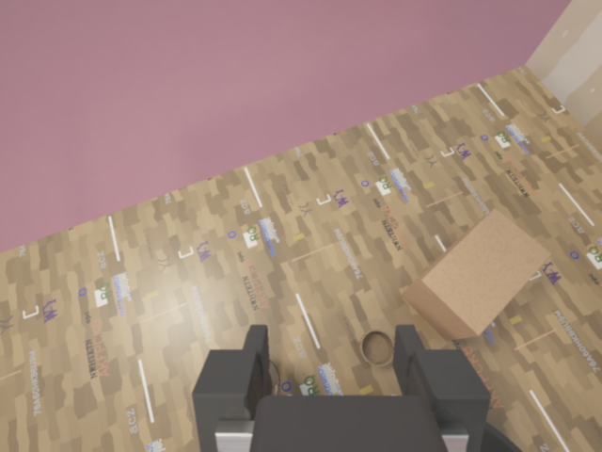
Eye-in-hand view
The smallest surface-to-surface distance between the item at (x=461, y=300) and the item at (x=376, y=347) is 0.04 meters.
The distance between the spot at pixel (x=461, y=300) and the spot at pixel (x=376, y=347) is 0.10 meters.
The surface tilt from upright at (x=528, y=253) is 90°.
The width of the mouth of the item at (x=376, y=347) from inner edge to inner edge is 0.03 meters.
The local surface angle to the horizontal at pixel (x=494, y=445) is 76°.
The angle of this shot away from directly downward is 22°.
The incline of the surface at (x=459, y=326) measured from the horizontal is 90°.
